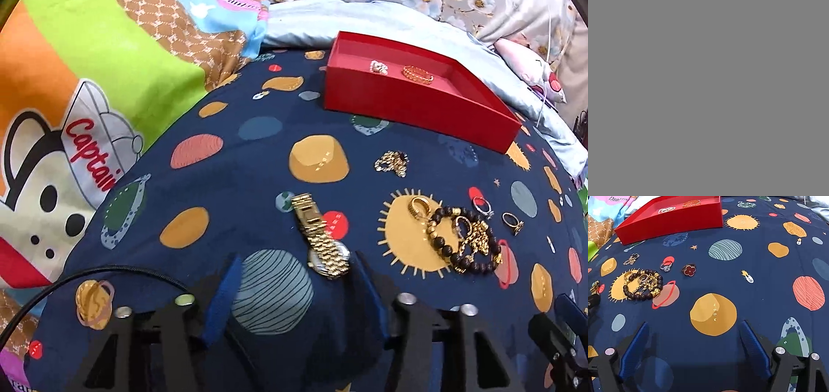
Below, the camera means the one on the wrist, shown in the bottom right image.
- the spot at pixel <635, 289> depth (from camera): 17.3 centimetres.
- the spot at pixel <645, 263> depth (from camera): 20.9 centimetres.
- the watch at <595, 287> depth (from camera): 19.5 centimetres.
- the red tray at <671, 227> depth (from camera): 23.2 centimetres.
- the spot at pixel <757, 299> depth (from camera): 13.6 centimetres.
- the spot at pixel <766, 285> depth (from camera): 14.4 centimetres.
